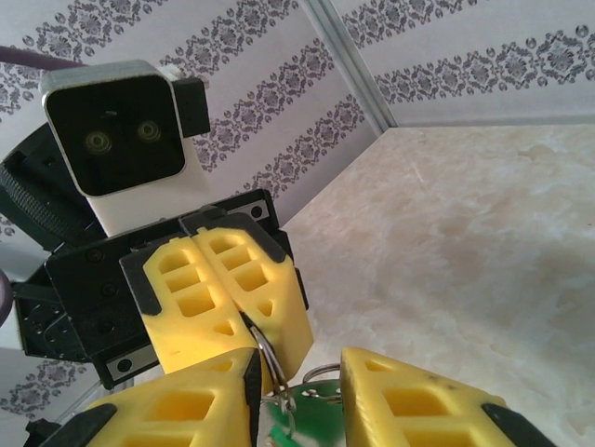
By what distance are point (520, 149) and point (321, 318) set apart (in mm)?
346

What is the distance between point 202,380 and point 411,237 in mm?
447

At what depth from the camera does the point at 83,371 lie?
69.5 centimetres

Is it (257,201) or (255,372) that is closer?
(255,372)

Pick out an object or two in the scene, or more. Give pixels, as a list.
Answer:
- keys (321, 423)

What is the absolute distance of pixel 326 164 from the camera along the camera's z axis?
2.672ft

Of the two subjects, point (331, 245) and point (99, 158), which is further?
point (331, 245)

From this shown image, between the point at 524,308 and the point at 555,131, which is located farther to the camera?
the point at 555,131

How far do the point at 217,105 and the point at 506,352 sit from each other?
611mm

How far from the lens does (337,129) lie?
0.807 m

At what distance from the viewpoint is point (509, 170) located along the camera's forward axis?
1.521ft

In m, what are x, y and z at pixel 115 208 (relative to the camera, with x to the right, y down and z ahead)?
(-0.076, -0.008, 0.152)

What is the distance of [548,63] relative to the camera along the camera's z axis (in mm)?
470

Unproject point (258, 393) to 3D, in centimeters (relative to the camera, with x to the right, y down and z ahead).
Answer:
(-1.0, 4.1, 9.0)

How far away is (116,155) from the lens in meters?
0.142

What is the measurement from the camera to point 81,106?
12.7 centimetres

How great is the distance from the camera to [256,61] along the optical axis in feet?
2.312

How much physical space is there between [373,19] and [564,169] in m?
0.426
